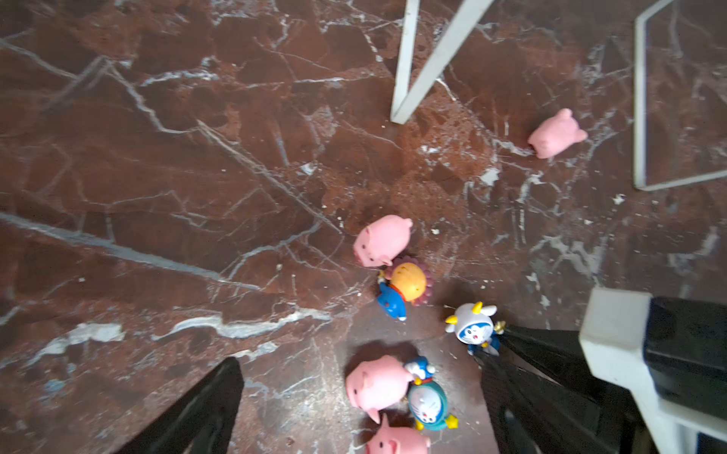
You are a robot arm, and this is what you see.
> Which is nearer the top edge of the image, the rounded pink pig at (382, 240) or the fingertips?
the rounded pink pig at (382, 240)
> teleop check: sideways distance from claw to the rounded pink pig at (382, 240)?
1.7cm to the right
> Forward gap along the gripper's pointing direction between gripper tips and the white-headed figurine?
8.2cm
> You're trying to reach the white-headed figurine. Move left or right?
right
